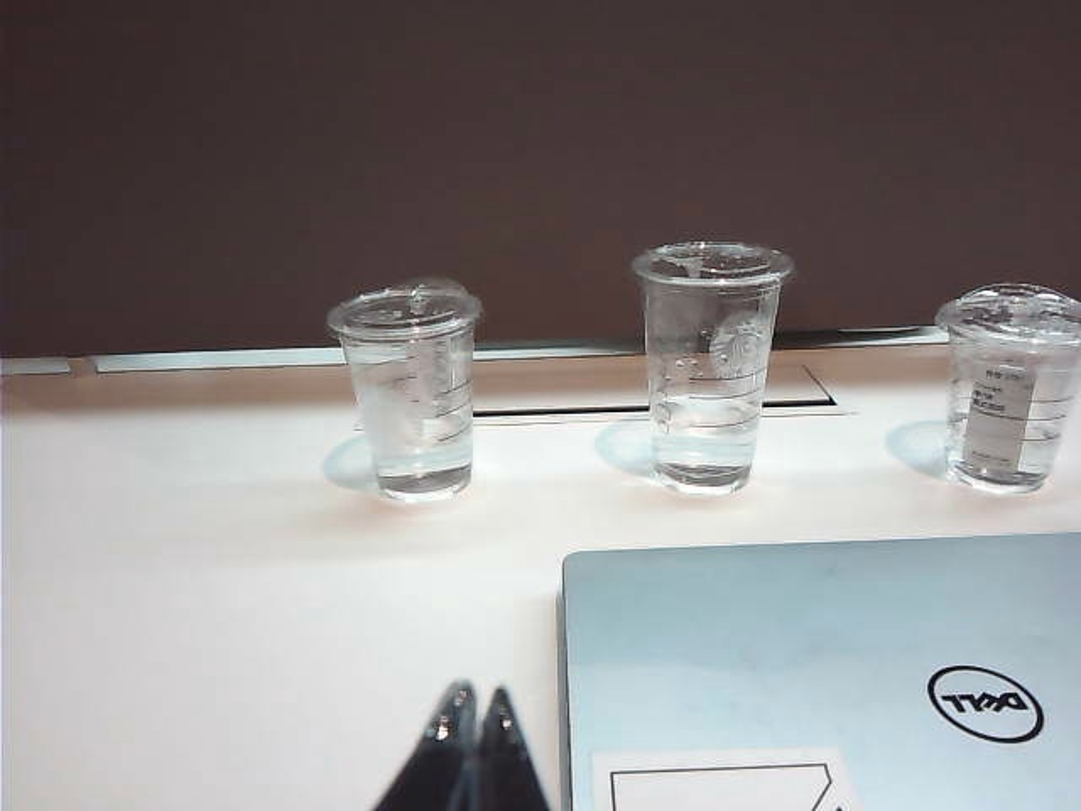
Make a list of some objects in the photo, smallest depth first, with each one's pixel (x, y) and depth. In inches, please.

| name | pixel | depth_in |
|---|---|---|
| silver Dell laptop | [945, 673] | 12.5 |
| clear plastic cup | [710, 308] | 17.3 |
| clear plastic cup | [1015, 350] | 17.4 |
| clear plastic cup | [407, 347] | 17.8 |

